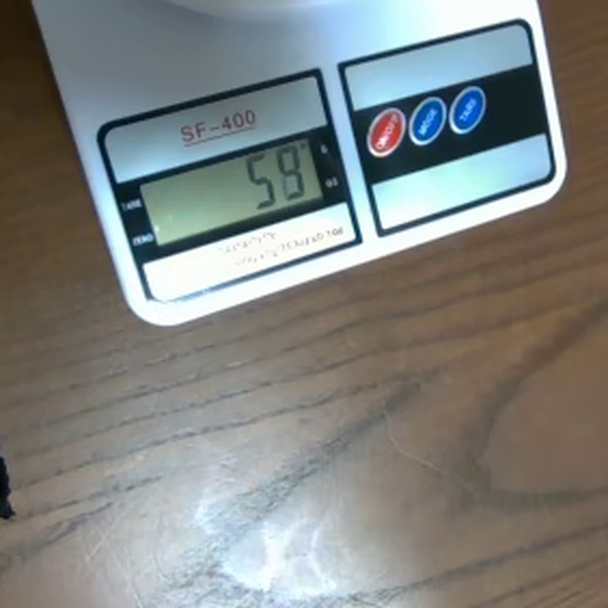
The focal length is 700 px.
Q1. In the real world, how long is the display?
A1. 51 mm

Q2. In the real world, how wide is the display?
A2. 18 mm

Q3. Please tell me the depth of the scale as seen from the camera.
A3. 209 mm

Q4. Checking: how far is the display from my camera right now?
A4. 206 mm

Q5. In three-dimensional space, how far apart are the scale located at x=305, y=78 and the display located at x=214, y=197?
A5. 44 mm

